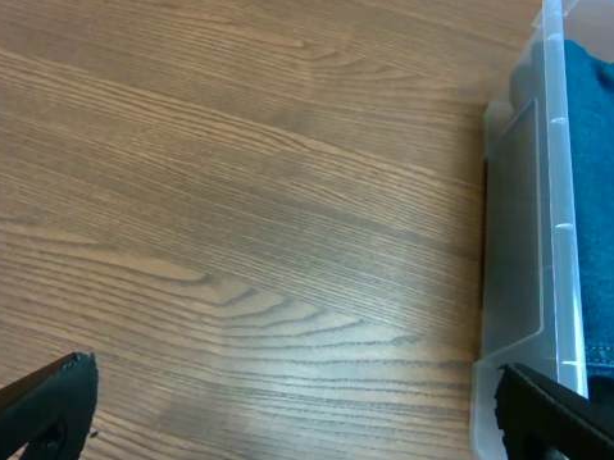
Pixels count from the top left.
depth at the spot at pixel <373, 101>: 44.0cm
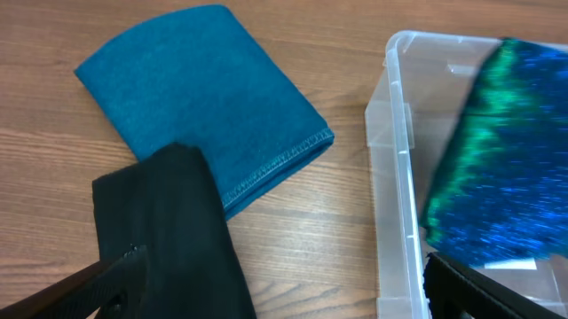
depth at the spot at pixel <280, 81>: 38.9cm
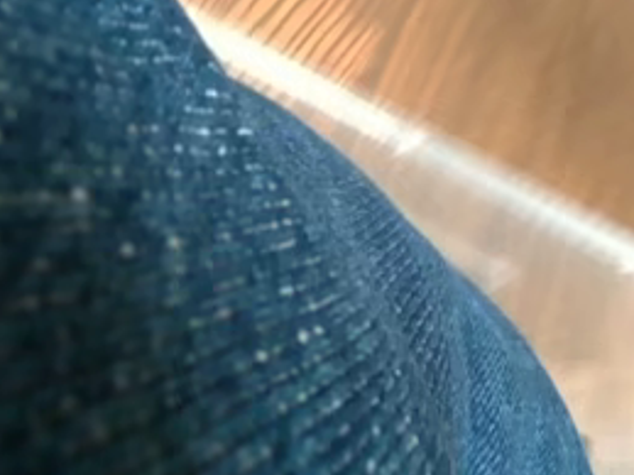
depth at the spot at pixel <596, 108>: 42.3cm
